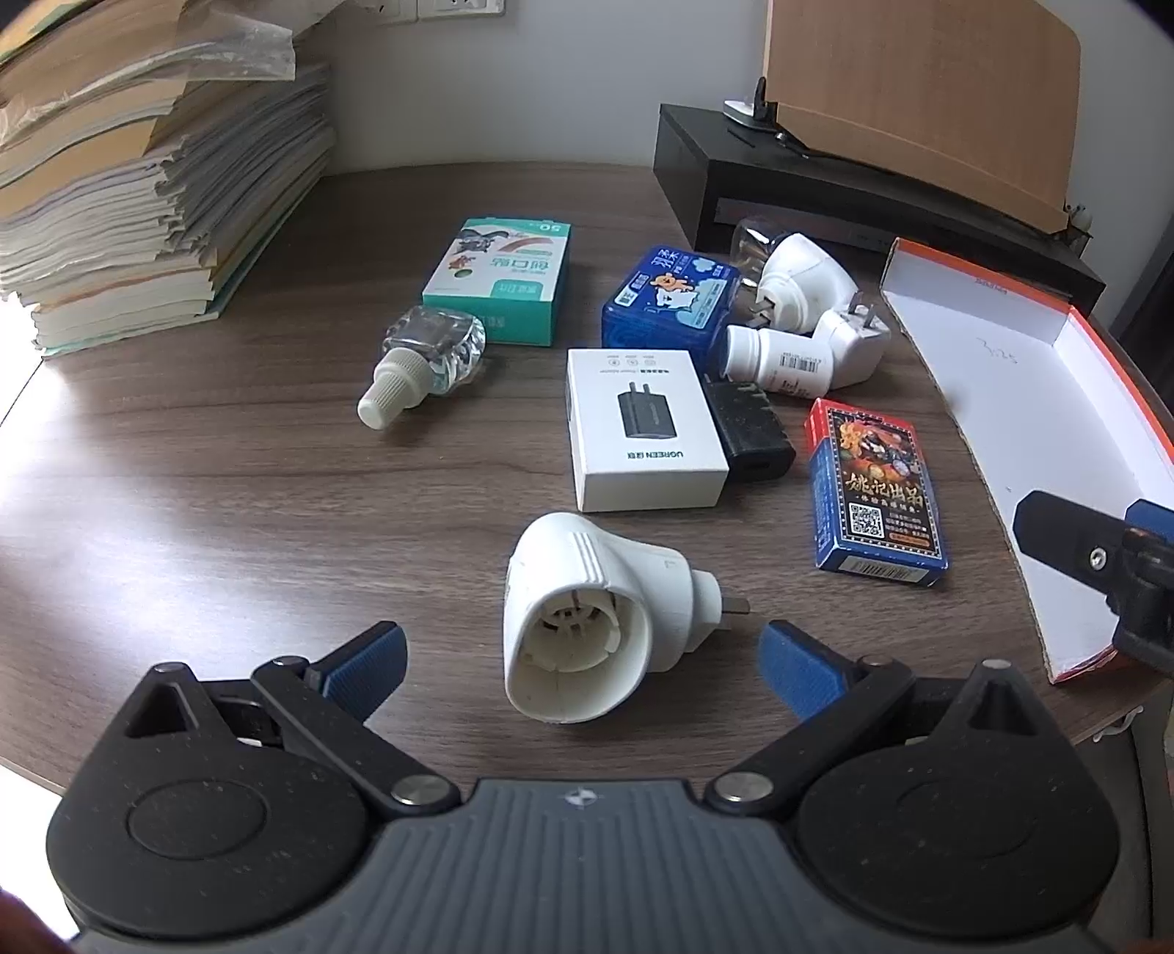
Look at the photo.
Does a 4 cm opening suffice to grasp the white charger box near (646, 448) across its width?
no

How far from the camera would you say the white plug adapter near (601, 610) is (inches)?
The white plug adapter near (601, 610) appears at a camera distance of 5.7 in.

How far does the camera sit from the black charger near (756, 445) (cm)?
The distance from the camera to the black charger near (756, 445) is 22.5 cm.

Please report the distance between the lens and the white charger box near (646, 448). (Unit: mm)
Seen from the camera, the white charger box near (646, 448) lies at a depth of 212 mm.

